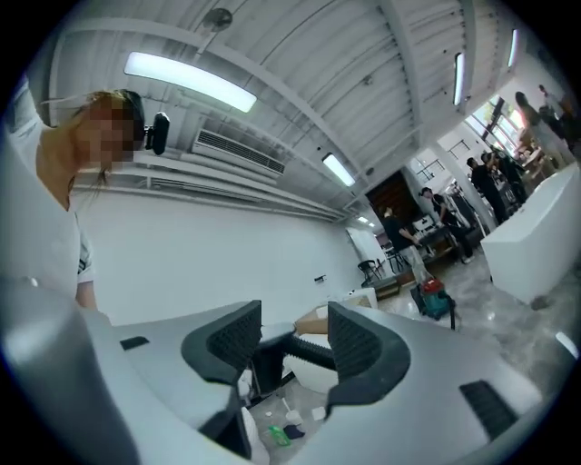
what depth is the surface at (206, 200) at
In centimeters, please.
171.7 cm
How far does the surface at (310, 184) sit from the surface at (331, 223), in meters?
1.984 m
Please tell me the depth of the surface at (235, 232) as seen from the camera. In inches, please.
73.8 in
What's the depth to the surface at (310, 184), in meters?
2.839 m
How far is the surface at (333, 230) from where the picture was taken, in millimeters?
4286 mm
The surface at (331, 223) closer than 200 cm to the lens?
no
